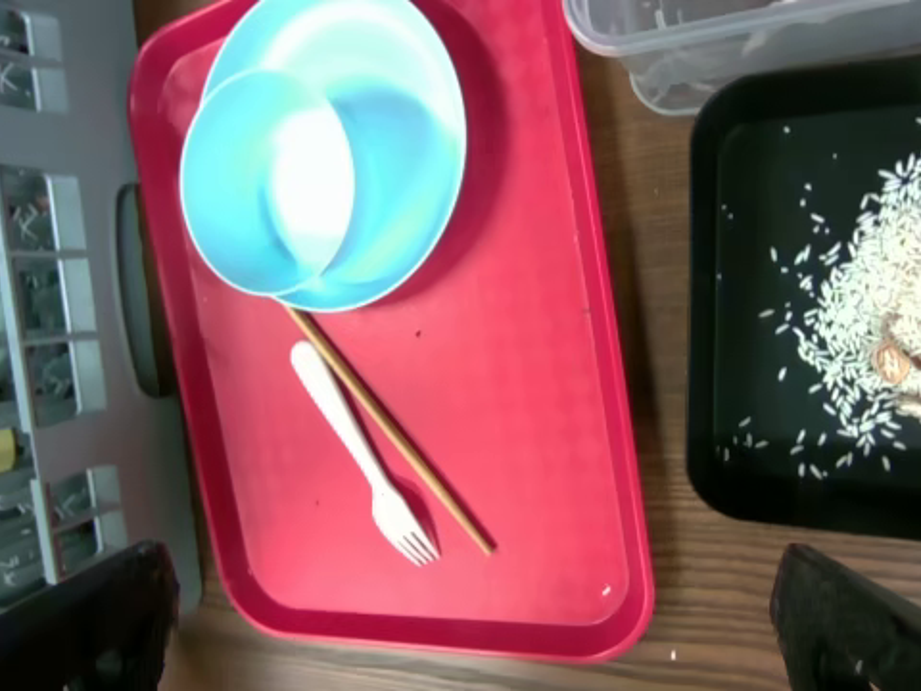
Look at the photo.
Query: Homework: in the wrist camera image, how far above or below the gripper axis is the pale blue bowl at (269, 171)? Tell me briefly.
Result: Target offset 0.009 metres up.
Query: Check whether the white plastic fork at (396, 521) sits less than 0.21 metres away from the jaw tips.
Result: No.
Query: Please find the distance between the black tray at (849, 106) and the gripper's fingertips. Tell me briefly.
Result: Approximately 0.269 metres.
